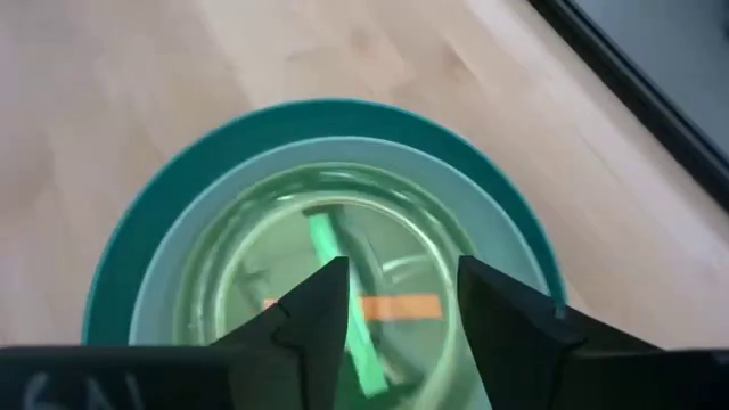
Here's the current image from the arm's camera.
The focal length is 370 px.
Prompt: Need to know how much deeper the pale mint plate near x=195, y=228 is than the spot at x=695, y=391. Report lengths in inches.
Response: 6.0

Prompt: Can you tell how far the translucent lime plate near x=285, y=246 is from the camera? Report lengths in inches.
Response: 8.3

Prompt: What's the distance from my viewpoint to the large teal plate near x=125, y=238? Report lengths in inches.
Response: 7.6

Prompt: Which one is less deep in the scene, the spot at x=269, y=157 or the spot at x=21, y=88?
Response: spot at x=269, y=157

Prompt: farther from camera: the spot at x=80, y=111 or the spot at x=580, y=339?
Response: spot at x=80, y=111

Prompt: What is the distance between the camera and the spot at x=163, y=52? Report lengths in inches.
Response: 11.8

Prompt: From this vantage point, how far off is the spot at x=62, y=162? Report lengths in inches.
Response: 10.0

